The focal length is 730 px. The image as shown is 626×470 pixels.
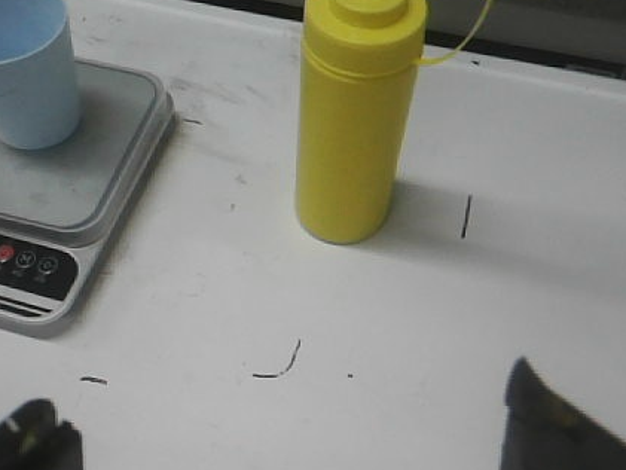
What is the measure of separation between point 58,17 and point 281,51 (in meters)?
0.207

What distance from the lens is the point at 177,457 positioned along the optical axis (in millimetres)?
393

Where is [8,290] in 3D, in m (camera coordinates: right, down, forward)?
(-0.180, 0.033, 0.423)

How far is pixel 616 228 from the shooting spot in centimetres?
50.4

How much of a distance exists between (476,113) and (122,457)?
354 mm

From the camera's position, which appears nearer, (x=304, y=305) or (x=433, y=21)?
(x=304, y=305)

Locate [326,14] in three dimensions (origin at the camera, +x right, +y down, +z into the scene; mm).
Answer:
(6, -108, 360)

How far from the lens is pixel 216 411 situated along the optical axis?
0.410 m

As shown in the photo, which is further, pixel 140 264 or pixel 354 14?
pixel 140 264

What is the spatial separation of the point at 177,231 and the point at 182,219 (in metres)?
0.010

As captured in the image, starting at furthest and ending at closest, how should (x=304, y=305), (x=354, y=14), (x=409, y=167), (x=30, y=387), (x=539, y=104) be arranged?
(x=539, y=104)
(x=409, y=167)
(x=304, y=305)
(x=30, y=387)
(x=354, y=14)

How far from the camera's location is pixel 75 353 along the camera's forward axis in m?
0.425

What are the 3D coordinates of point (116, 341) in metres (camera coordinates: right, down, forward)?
(-0.117, 0.064, 0.431)

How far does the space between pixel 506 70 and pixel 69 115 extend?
0.338 meters

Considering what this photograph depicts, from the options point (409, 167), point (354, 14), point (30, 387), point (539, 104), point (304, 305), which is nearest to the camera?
point (354, 14)

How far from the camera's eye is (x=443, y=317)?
17.94 inches

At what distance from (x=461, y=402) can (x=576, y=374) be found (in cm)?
7.2

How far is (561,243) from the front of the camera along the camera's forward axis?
0.495 m

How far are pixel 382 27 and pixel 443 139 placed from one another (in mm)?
201

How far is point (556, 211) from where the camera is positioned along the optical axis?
1.673 ft

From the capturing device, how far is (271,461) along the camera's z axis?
39.6 cm

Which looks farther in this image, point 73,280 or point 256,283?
point 256,283

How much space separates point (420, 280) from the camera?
0.471 metres
